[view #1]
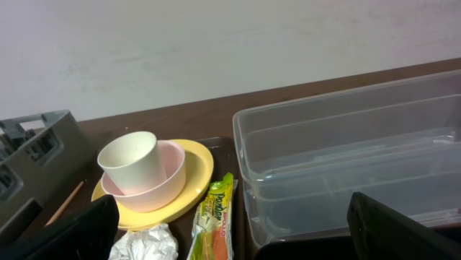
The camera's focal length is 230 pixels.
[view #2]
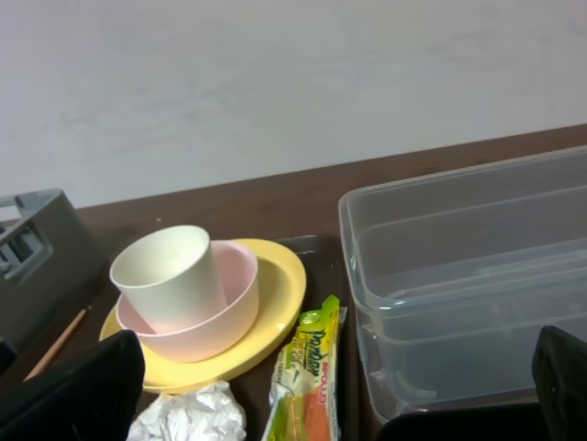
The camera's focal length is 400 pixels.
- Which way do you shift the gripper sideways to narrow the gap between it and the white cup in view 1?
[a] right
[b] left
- b
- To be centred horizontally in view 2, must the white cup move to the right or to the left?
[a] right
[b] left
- a
